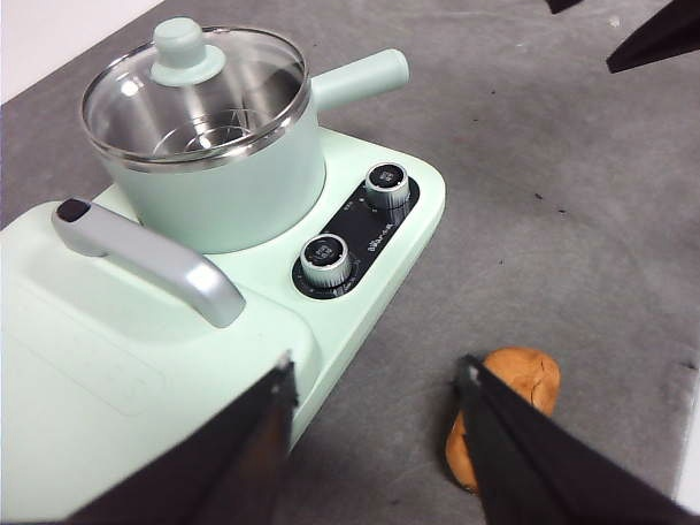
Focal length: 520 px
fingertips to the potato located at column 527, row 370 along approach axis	6.6 in
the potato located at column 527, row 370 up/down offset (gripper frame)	down 4.3 in
